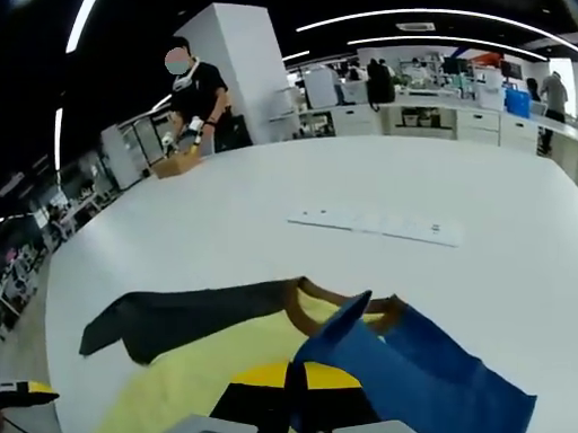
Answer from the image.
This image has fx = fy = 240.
1. What depth does the camera see the blue sleeve at <418, 379> at?
around 5.5 inches
2. How far does the pale strip at <373, 223> lie from the point of view of this shot?
around 14.5 inches
3. How far apart are pixel <373, 382> and the pale strip at <373, 223> in real space, point to point?
around 10.4 inches
4. Looking at this photo, is pixel <160, 242> or pixel <455, 401> farther from where the picture was taken?
pixel <160, 242>
5. I'd like to know the distance between the blue sleeve at <418, 379> and pixel <444, 418>.
around 1.8 inches
